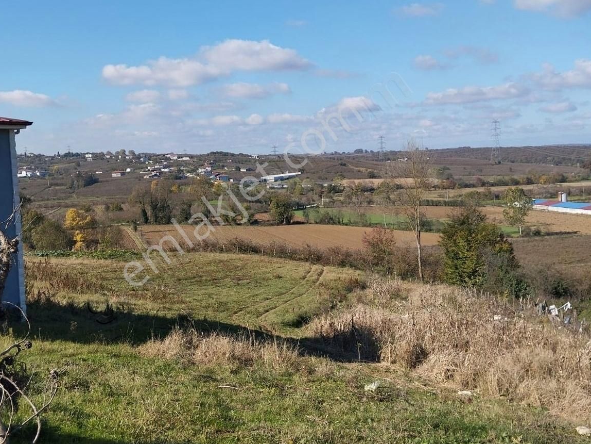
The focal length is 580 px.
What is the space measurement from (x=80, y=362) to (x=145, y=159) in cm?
6300

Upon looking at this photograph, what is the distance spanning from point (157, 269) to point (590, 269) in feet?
72.9

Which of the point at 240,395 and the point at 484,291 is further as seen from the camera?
the point at 484,291

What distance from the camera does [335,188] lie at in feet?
172

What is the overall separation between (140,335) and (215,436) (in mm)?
6100

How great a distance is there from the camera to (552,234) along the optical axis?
4843 centimetres

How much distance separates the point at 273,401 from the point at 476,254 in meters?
20.9

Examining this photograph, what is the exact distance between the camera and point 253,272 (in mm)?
27256

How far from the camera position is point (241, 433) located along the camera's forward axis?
19.8 feet

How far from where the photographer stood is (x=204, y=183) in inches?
1695

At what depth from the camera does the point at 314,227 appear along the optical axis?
42147 millimetres

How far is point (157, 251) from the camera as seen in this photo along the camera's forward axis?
31055 mm

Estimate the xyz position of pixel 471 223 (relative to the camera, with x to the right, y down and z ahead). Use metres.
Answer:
(8.33, 0.03, 28.24)

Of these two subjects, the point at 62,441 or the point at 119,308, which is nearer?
the point at 62,441

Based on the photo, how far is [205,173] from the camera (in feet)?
170

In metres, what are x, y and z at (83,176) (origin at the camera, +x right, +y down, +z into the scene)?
(-20.41, -4.35, 54.02)

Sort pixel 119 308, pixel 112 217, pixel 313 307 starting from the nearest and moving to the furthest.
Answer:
pixel 119 308 < pixel 313 307 < pixel 112 217

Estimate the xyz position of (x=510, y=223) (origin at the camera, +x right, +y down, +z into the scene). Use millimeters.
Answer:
(17565, 55, 48937)

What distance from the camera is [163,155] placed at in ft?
225

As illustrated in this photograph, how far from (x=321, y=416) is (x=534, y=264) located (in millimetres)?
25787

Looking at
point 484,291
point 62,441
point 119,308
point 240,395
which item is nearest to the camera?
point 62,441

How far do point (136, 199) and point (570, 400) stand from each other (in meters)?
36.7

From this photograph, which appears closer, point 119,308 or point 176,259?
point 119,308
